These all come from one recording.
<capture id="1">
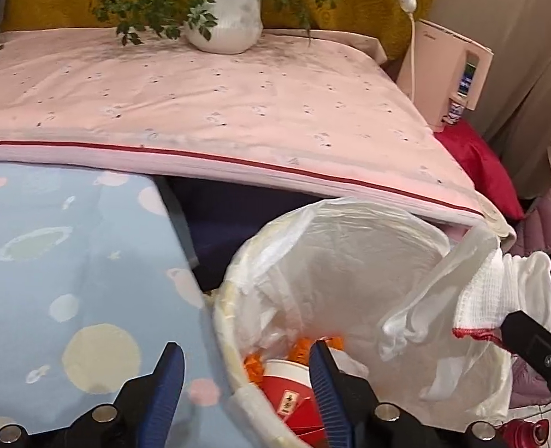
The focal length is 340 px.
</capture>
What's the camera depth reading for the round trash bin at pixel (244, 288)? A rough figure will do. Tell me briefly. Looks like 23 centimeters.
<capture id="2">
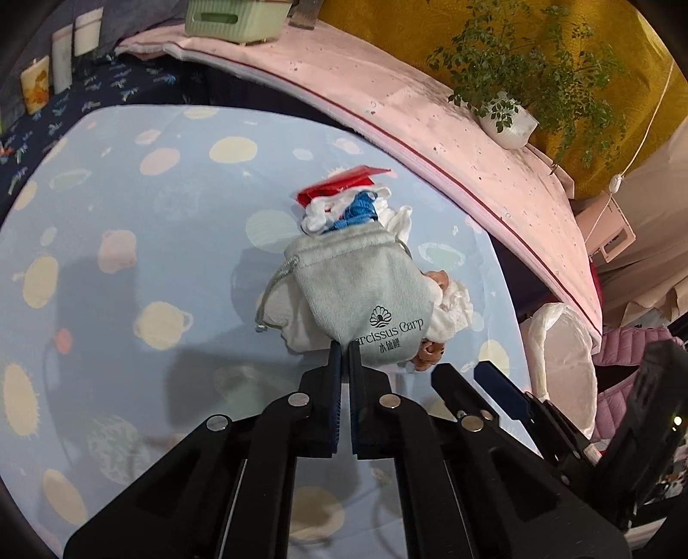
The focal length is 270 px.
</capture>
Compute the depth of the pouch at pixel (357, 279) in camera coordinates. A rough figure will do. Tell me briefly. Somewhere near 14 centimeters.
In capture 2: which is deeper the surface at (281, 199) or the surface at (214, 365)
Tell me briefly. Probably the surface at (281, 199).
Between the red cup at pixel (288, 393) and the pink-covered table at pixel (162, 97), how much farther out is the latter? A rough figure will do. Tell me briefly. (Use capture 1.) Depth difference is 9 centimeters.
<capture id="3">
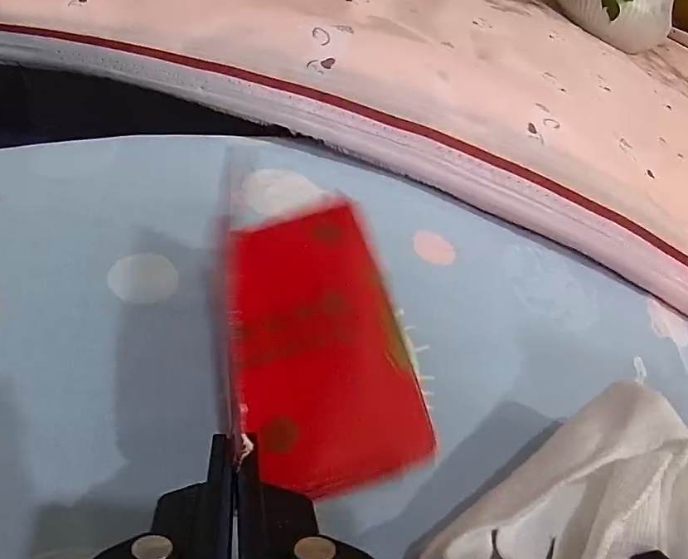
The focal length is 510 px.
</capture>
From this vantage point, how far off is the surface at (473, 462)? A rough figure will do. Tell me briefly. 15 centimeters or so.
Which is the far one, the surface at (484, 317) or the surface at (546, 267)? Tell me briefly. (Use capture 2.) Looks like the surface at (546, 267).
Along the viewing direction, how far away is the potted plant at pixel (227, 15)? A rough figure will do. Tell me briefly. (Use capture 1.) It's roughly 55 centimeters from the lens.
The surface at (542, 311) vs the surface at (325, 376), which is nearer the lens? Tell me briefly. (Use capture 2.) Looks like the surface at (325, 376).
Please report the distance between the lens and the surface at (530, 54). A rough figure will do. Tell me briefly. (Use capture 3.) The depth is 34 centimeters.
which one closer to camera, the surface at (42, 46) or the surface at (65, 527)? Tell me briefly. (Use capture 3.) The nearer one is the surface at (65, 527).
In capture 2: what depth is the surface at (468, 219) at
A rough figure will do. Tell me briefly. 34 centimeters from the camera.
